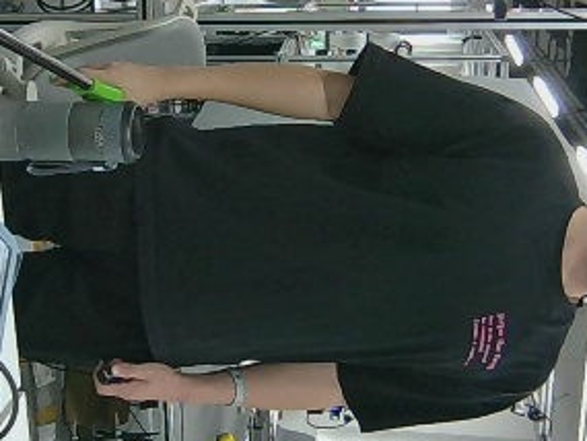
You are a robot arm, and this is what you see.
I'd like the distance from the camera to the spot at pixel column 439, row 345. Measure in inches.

51.8 in

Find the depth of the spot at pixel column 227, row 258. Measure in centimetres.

132.1 cm

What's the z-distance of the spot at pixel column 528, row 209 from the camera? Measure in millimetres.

1289 mm

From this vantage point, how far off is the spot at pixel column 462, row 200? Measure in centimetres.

127.8 cm

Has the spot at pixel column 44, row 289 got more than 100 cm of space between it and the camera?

yep

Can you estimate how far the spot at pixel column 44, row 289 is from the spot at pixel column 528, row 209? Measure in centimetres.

71.2 cm

